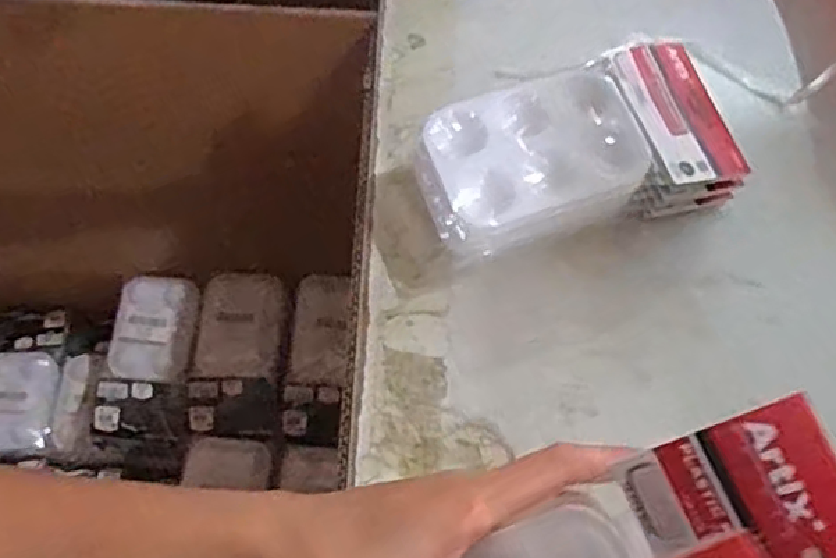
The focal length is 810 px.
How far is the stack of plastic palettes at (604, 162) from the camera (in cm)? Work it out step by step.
Opposite edges: (426, 204), (717, 108)
Actual size ≈ 19.3 cm
Apparent size = √((717 - 426)² + (204 - 108)²) = 306 px
Depth = focal length · actual size / apparent size = 810 · 19.3 / 306 = 51.1 cm
